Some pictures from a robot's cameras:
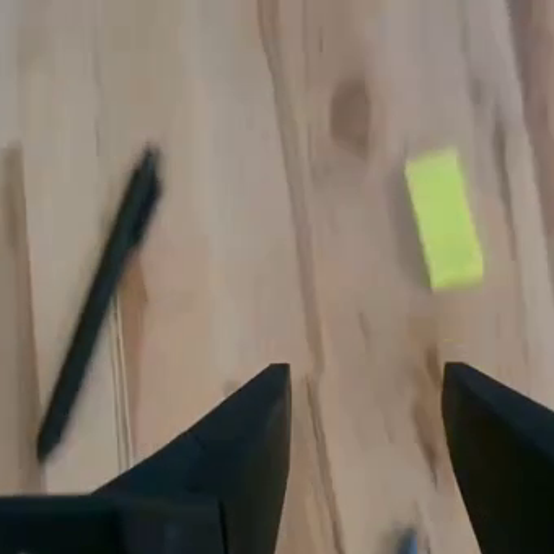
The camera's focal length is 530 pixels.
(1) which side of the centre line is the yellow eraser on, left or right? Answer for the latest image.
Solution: right
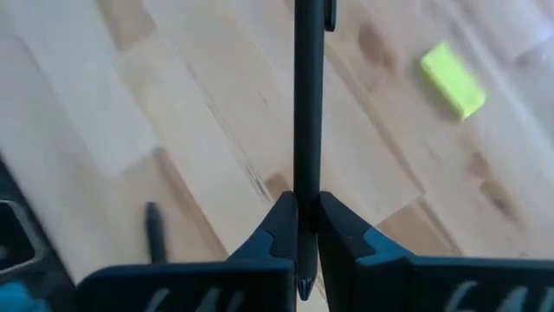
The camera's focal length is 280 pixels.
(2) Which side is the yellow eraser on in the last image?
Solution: right
